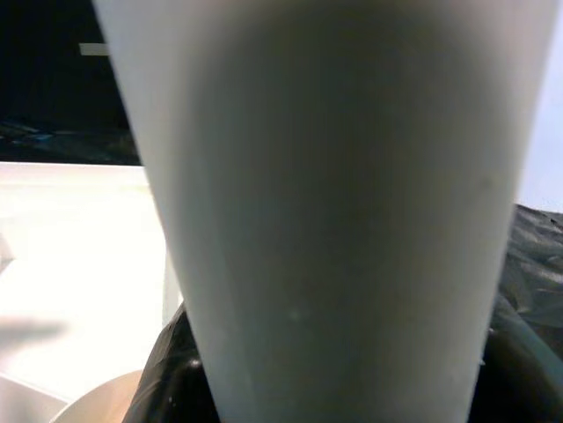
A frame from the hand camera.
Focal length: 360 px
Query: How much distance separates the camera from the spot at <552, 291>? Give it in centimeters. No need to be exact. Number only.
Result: 26
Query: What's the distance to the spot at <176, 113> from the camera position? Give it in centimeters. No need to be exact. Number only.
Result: 5
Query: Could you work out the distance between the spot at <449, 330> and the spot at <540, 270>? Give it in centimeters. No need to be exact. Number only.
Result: 30
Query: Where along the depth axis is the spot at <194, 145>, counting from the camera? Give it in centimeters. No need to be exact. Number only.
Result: 5
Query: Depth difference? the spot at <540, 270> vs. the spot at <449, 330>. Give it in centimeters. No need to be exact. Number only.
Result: 23
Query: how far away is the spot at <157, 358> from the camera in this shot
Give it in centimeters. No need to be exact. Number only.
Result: 6
